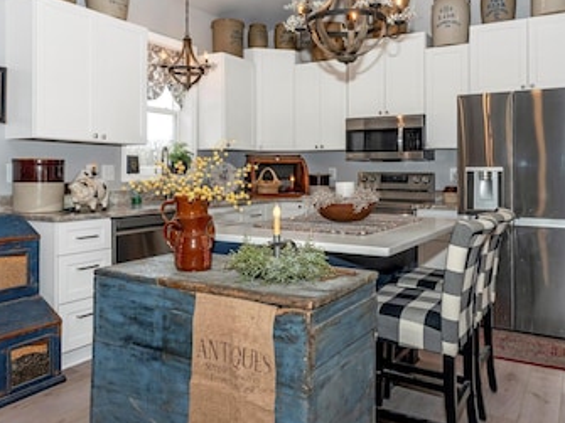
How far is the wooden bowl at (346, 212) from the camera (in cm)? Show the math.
Opposite edges: (317, 212), (372, 212)
Actual size ≈ 29.7 cm
Apparent size = 372 − 317 = 55 px
Focal length ≈ 540 px
Depth = focal length × actual size / apparent size = 540 × 29.7 / 55 = 291.6 cm
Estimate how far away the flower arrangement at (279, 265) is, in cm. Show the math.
Opposite edges: (227, 266), (329, 261)
Actual size ≈ 33.1 cm
Apparent size = √((329 − 227)² + (266 − 261)²) = 102 px
Depth = focal length × actual size / apparent size = 540 × 33.1 / 102 = 175.2 cm
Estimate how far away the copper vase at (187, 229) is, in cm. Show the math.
Opposite edges: (185, 196), (185, 272)
Actual size ≈ 26.4 cm
Apparent size = 272 − 196 = 76 px
Depth = focal length × actual size / apparent size = 540 × 26.4 / 76 = 187.6 cm
